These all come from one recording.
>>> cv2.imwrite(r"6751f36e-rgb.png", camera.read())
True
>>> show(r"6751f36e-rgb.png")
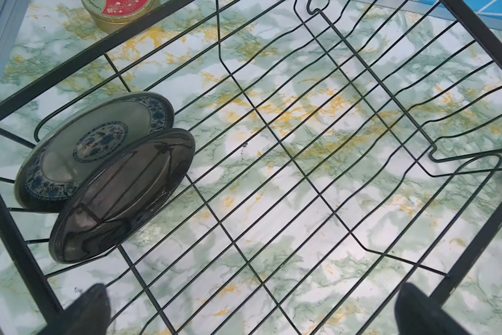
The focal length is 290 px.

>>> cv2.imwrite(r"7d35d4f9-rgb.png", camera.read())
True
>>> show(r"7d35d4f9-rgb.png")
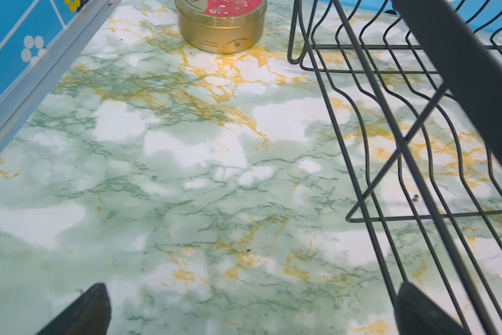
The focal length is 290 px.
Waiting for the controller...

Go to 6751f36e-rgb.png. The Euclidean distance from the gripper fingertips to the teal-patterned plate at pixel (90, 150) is 24.5 cm.
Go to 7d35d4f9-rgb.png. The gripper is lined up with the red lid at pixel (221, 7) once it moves 2.6 cm to the left and 5.9 cm up.
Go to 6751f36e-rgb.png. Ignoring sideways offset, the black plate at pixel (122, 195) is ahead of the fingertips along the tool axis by 16.4 cm.
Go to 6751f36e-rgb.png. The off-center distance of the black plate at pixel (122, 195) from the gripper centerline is 12.0 cm to the left.
